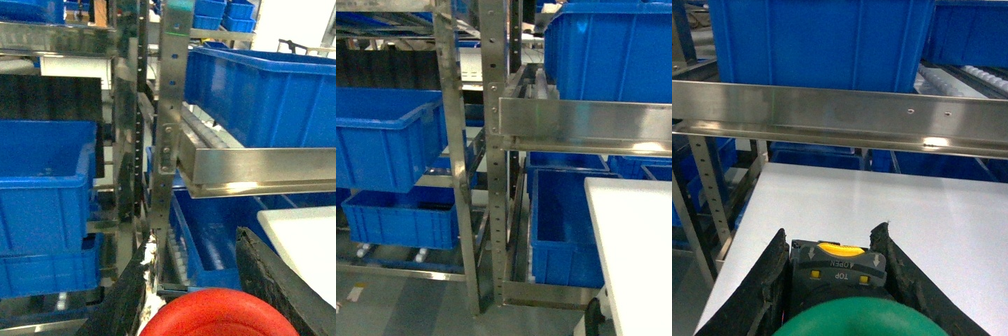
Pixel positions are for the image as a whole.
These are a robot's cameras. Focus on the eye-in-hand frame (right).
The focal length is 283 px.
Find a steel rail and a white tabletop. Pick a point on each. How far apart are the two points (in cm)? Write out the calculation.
Steel rail: pixel (842, 114), depth ~ 48.8 cm
White tabletop: pixel (870, 202), depth ~ 51.2 cm
Gap across the image ~ 16.4 cm
Depth gap = 51.2 - 48.8 = 2.4 cm
Straight-line distance = sqrt(gap across the image**2 + depth gap**2) = sqrt(16.4**2 + 2.4**2) = 16.6 cm
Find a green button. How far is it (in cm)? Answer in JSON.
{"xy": [846, 317], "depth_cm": 5.9}
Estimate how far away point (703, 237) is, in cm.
95.7
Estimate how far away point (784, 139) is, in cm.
52.5
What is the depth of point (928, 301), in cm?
6.7
